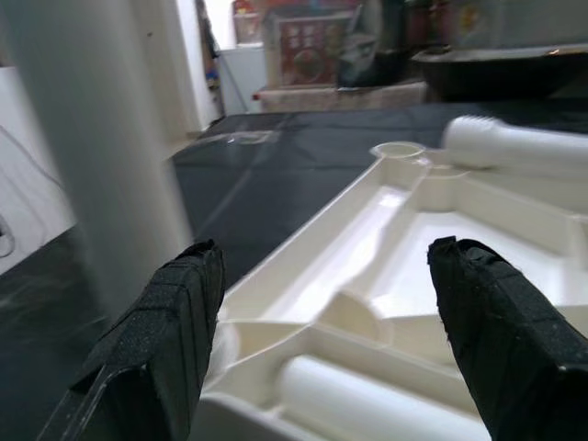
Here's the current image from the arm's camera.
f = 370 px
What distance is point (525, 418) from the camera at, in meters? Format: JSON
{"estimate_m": 0.063}
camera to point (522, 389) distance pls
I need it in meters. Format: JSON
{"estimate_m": 0.063}
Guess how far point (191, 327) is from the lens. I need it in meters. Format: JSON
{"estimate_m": 0.076}
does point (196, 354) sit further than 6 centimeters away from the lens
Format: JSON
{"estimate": true}
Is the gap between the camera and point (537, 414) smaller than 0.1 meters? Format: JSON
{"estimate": true}
